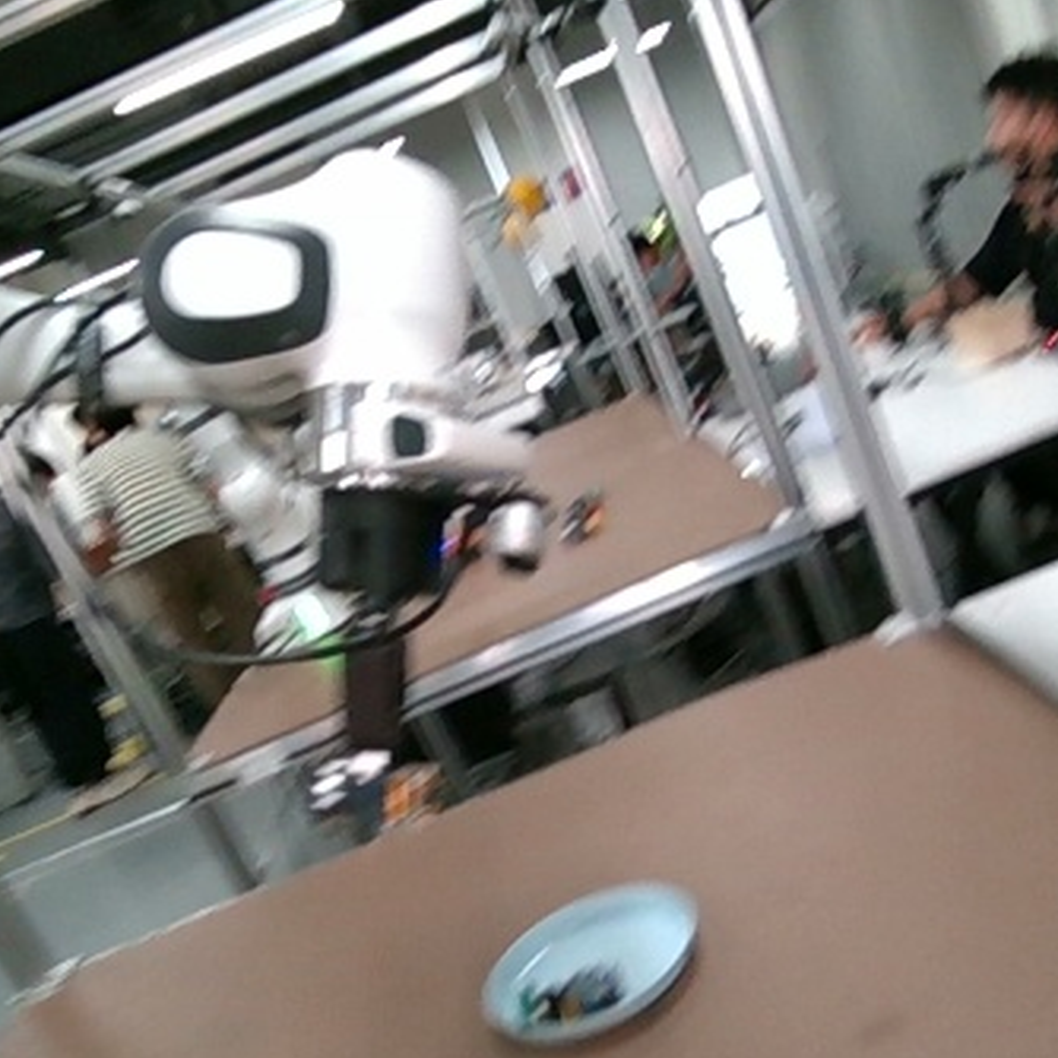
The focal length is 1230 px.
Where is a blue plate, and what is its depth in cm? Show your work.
Position in the image: (619, 942)
Edge pixels: (486, 1019), (696, 914)
Size in the image = √((696 - 486)² + (1019 - 914)²) = 235 px
Actual size ≈ 19.4 cm
Depth = focal length × actual size / size in the image = 1230 × 19.4 / 235 = 101.5 cm
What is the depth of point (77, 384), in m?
0.633
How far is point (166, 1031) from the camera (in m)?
1.257
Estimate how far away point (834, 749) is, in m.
1.224
